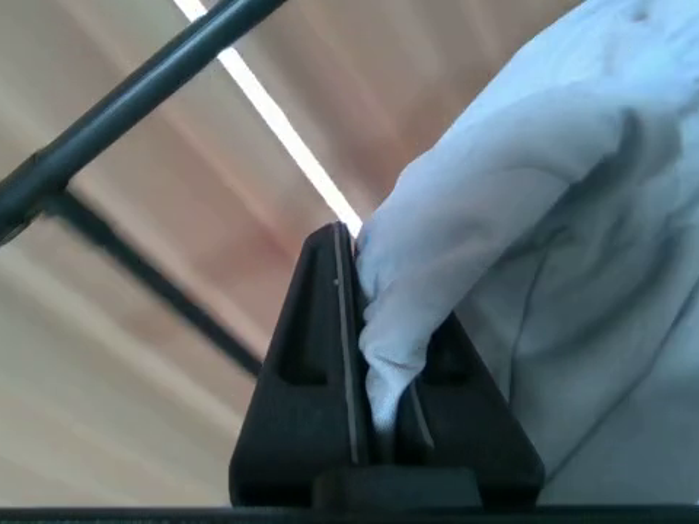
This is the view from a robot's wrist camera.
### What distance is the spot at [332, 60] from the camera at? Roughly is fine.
The spot at [332, 60] sits about 54 centimeters away.

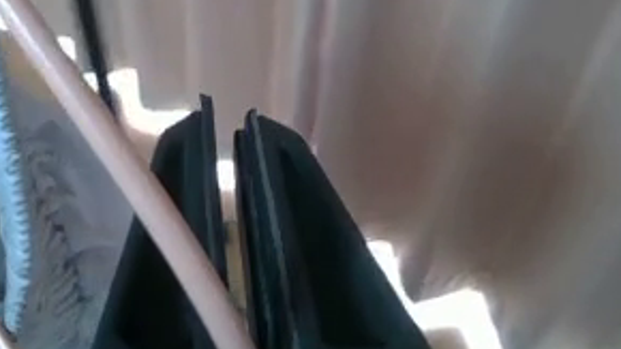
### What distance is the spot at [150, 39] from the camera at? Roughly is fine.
The spot at [150, 39] sits about 102 centimeters away.

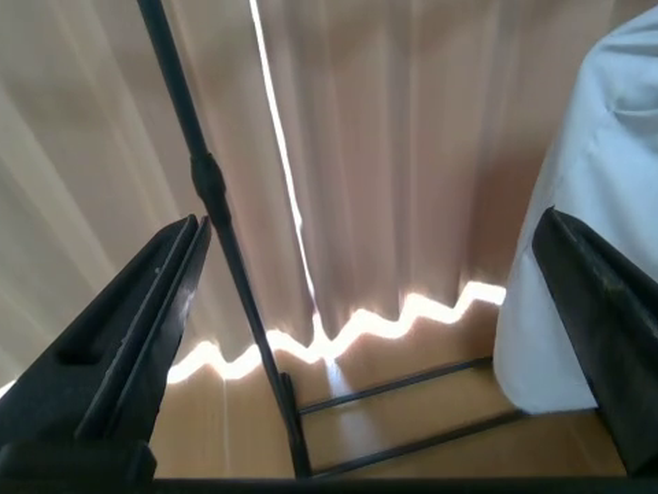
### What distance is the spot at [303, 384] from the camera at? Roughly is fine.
The spot at [303, 384] sits about 116 centimeters away.

